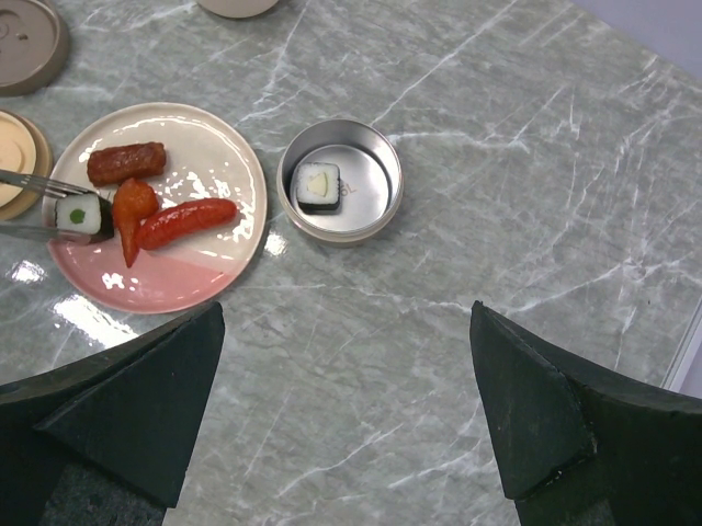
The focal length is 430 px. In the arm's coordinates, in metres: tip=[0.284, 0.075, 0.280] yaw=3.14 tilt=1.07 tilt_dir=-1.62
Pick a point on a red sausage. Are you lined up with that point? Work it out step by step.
Red sausage: pixel (187, 221)
Spot straight below the gripper: (336, 332)
Offset right in the picture ≈ -0.137 m
Offset up in the picture ≈ 0.099 m
Picture right, in the arm's axes = (cos(yaw), sin(yaw)) = (cos(3.14), sin(3.14)) = (-1.000, 0.002)
Picture up, in the arm's axes = (-sin(yaw), cos(yaw)) = (-0.002, -1.000)
Move = offset right · picture right + offset up · picture up = -0.137 · (-1.000, 0.002) + 0.099 · (-0.002, -1.000) = (0.137, -0.099) m
New position = tip + move = (0.284, 0.075) + (0.137, -0.099) = (0.421, -0.024) m
Length of the move = √(0.137² + (-0.099)²) = 0.169 m
Lined up (within 0.02 m)? 0.169 ≥ 0.02, so no
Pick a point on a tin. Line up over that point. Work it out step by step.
Tin: pixel (287, 199)
Spot straight below the gripper: (336, 332)
Offset right in the picture ≈ -0.044 m
Offset up in the picture ≈ 0.117 m
Picture right, in the arm's axes = (cos(yaw), sin(yaw)) = (cos(3.14), sin(3.14)) = (-1.000, 0.002)
Picture up, in the arm's axes = (-sin(yaw), cos(yaw)) = (-0.002, -1.000)
Move = offset right · picture right + offset up · picture up = -0.044 · (-1.000, 0.002) + 0.117 · (-0.002, -1.000) = (0.044, -0.117) m
New position = tip + move = (0.284, 0.075) + (0.044, -0.117) = (0.328, -0.042) m
Length of the move = √(0.044² + (-0.117)²) = 0.125 m
Lined up to begin with (within 0.02 m)? 0.125 ≥ 0.02, so no
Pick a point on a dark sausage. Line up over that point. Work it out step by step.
Dark sausage: pixel (126, 162)
Spot straight below the gripper: (336, 332)
Offset right in the picture ≈ -0.198 m
Offset up in the picture ≈ 0.157 m
Picture right, in the arm's axes = (cos(yaw), sin(yaw)) = (cos(3.14), sin(3.14)) = (-1.000, 0.002)
Picture up, in the arm's axes = (-sin(yaw), cos(yaw)) = (-0.002, -1.000)
Move = offset right · picture right + offset up · picture up = -0.198 · (-1.000, 0.002) + 0.157 · (-0.002, -1.000) = (0.198, -0.157) m
New position = tip + move = (0.284, 0.075) + (0.198, -0.157) = (0.482, -0.082) m
Length of the move = √(0.198² + (-0.157)²) = 0.253 m
Lined up to begin with (within 0.02 m)? 0.253 ≥ 0.02, so no
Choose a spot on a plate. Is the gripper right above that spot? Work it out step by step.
Plate: pixel (165, 287)
Spot straight below the gripper: (336, 332)
Offset right in the picture ≈ -0.161 m
Offset up in the picture ≈ 0.042 m
Picture right, in the arm's axes = (cos(yaw), sin(yaw)) = (cos(3.14), sin(3.14)) = (-1.000, 0.002)
Picture up, in the arm's axes = (-sin(yaw), cos(yaw)) = (-0.002, -1.000)
Move = offset right · picture right + offset up · picture up = -0.161 · (-1.000, 0.002) + 0.042 · (-0.002, -1.000) = (0.161, -0.042) m
New position = tip + move = (0.284, 0.075) + (0.161, -0.042) = (0.445, 0.033) m
Length of the move = √(0.161² + (-0.042)²) = 0.166 m
Lined up (within 0.02 m)? 0.166 ≥ 0.02, so no
